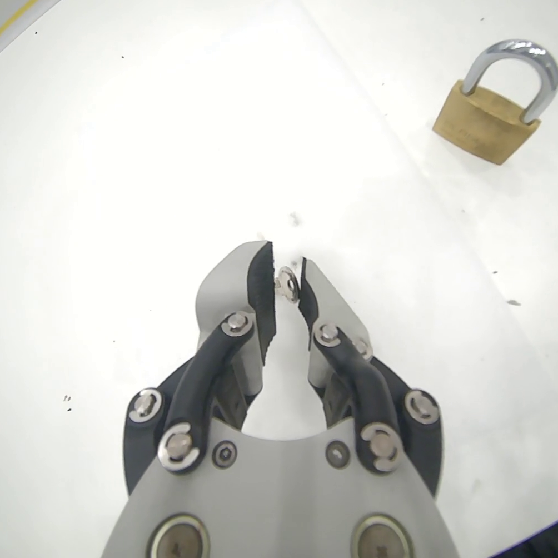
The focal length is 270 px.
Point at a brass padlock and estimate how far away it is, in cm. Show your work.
Location: (476, 118)
Endpoints: (471, 153), (530, 41)
Size in the image = sqrt((530 - 471)^2 + (153 - 41)^2) = 127 px
True size ≈ 6.0 cm
Depth = focal length * true size / size in the image = 270 * 6.0 / 127 = 12.8 cm
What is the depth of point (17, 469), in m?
0.174
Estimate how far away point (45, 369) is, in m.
0.182
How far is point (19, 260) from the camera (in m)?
0.205
